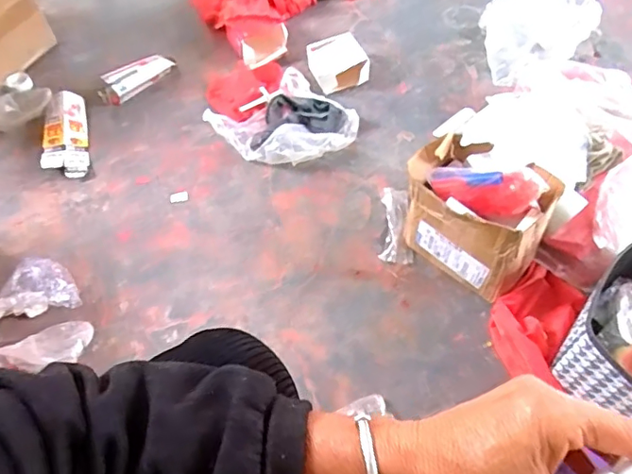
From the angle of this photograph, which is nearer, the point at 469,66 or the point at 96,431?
the point at 96,431

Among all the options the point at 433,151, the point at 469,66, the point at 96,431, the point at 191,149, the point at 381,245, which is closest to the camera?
the point at 96,431

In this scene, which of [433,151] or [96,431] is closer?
[96,431]

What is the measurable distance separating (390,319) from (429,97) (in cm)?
58.1

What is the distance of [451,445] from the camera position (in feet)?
0.85

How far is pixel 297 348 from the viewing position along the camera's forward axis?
833mm

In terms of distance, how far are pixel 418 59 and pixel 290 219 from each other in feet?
1.92

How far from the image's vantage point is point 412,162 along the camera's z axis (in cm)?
83.8

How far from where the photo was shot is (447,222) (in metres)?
0.80

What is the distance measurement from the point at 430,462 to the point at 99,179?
0.94 metres

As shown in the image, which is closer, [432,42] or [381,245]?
[381,245]

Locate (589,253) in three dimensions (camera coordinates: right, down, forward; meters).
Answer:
(0.450, 0.027, 0.874)

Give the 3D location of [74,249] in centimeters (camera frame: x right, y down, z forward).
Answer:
(-43.2, 2.3, 95.1)

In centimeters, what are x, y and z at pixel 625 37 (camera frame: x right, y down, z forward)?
(77.9, -50.2, 133.7)

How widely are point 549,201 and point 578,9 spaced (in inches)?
29.77

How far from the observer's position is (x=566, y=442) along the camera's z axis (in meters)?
0.24

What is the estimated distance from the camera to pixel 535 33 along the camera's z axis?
1.24m

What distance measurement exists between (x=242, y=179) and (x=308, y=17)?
2.141ft

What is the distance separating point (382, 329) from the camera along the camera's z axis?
84.9 centimetres

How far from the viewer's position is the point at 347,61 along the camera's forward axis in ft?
3.99

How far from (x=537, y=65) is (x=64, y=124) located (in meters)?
1.04

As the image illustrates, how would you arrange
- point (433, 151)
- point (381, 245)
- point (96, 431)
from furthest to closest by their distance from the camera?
point (381, 245)
point (433, 151)
point (96, 431)

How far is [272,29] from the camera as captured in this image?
130.7 centimetres
